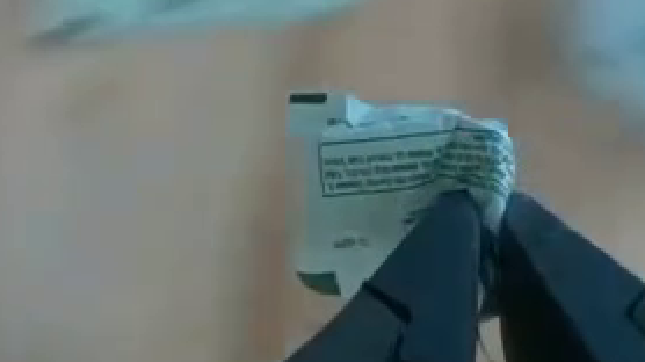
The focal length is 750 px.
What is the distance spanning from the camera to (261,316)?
149 millimetres

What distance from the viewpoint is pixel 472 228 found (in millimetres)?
93

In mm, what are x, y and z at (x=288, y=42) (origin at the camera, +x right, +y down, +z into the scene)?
(-7, -29, 158)

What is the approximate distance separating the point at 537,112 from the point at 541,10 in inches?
0.97

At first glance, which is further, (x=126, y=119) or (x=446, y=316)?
(x=126, y=119)

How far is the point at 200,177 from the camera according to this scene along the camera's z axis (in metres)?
0.151

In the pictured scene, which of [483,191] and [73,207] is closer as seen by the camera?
[483,191]

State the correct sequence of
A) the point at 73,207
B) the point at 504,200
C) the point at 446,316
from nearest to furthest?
the point at 446,316 → the point at 504,200 → the point at 73,207

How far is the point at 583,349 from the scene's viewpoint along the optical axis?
0.068 meters

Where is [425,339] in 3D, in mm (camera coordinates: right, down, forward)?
(9, 14, 67)

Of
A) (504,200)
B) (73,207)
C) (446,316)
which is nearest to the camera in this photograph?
(446,316)

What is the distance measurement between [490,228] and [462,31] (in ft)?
0.250

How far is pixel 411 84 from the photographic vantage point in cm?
16.0

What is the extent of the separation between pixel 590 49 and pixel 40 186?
112mm

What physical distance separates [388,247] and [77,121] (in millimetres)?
69

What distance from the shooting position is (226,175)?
152mm

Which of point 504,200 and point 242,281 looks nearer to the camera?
point 504,200

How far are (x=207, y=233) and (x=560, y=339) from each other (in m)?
0.087

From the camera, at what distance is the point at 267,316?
0.489 ft

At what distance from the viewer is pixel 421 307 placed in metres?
0.073

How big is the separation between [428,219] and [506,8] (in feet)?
0.281

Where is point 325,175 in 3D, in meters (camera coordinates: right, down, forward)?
(0.001, -0.001, 0.114)

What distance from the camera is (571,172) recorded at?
0.162 m
